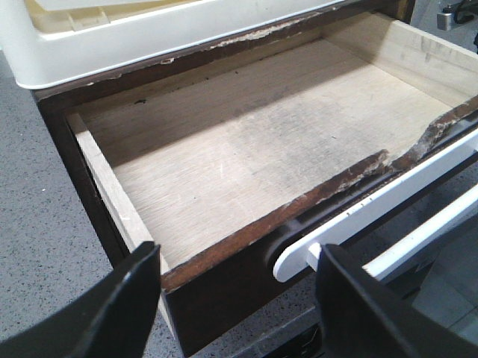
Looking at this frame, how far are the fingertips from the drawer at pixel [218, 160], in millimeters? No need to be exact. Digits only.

193

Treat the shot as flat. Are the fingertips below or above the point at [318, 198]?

below

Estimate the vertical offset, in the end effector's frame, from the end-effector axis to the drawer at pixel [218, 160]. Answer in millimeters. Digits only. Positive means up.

-32

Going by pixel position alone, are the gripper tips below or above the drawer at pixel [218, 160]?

below

